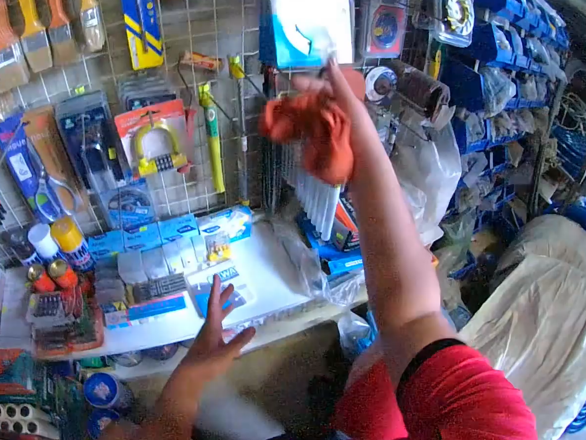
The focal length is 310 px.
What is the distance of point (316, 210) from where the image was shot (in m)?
0.745

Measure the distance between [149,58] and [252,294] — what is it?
571 millimetres

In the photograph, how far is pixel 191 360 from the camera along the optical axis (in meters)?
0.433

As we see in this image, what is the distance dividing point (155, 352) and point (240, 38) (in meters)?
0.909

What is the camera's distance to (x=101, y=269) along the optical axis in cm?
62.8

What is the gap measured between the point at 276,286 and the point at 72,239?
508mm

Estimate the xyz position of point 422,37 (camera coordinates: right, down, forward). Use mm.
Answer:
(392, -476, 683)

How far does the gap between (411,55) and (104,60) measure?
0.779m

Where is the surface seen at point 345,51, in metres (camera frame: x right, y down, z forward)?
(0.089, -0.237, 0.391)

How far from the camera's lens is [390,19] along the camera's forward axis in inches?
23.39

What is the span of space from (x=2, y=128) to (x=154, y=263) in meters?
0.475

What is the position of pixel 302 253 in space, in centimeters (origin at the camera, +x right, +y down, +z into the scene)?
(2.6, 8.7, 79.1)

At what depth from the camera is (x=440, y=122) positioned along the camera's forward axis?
0.679 meters

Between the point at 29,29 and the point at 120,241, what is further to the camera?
the point at 120,241

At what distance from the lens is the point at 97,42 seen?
32.0 centimetres

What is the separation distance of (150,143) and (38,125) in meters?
0.234

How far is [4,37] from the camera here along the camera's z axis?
0.232 metres

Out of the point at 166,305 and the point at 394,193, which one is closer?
the point at 394,193

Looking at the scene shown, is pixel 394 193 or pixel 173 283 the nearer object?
pixel 394 193

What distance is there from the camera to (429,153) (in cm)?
75.9

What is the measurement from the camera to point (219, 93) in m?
0.597
